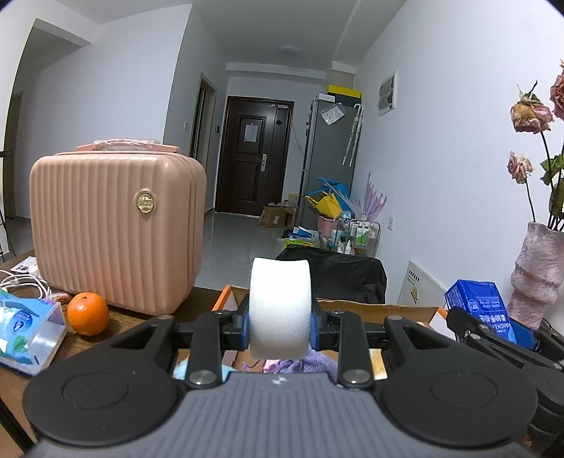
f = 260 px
The white foam roll width? Round it. Reply in plain English.
=> It measures about 3 centimeters.
Length of the white foam roll? Round it. Reply in plain English.
=> It's about 5 centimeters long.
Which object has the greater depth, the black bag or the gold round badge? Reply in plain English.
=> The black bag is further away.
Okay, the pink ribbed hard case versus the white foam roll: which one's closer to the camera? Reply in plain English.
=> The white foam roll is nearer the lens.
